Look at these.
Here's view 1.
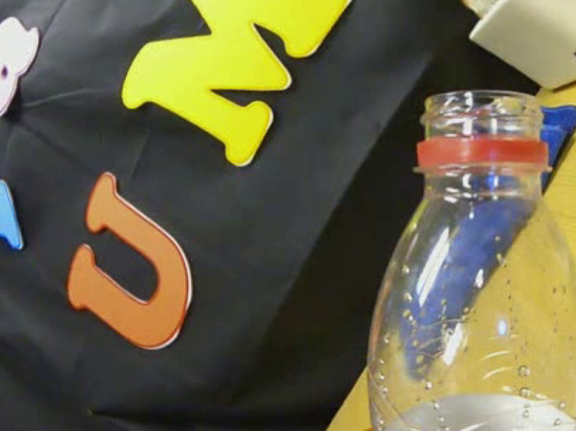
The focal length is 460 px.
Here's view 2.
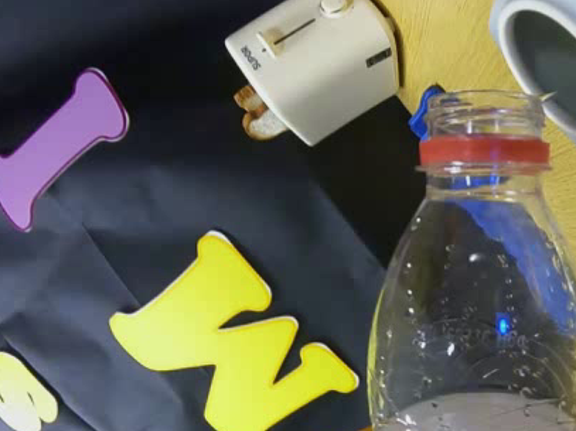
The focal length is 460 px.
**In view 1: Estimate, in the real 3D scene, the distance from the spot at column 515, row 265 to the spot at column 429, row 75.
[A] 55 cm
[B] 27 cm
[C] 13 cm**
[A]

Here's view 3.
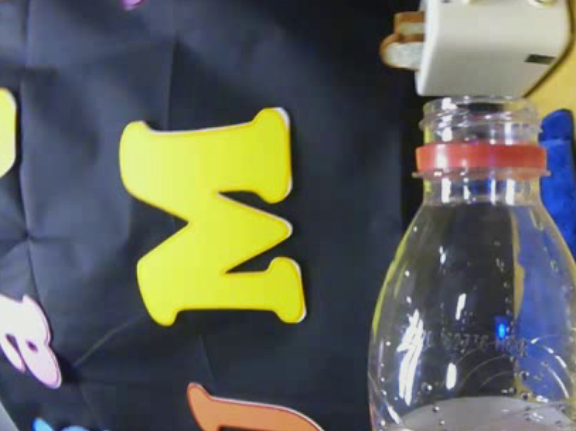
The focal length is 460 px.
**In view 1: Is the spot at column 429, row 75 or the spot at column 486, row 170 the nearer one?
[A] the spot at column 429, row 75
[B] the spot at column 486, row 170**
[B]

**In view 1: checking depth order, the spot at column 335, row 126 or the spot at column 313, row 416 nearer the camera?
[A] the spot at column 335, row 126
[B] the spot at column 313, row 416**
[A]

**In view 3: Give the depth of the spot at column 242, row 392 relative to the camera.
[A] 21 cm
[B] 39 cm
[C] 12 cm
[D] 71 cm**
[D]

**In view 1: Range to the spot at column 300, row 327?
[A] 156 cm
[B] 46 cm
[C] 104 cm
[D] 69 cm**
[D]

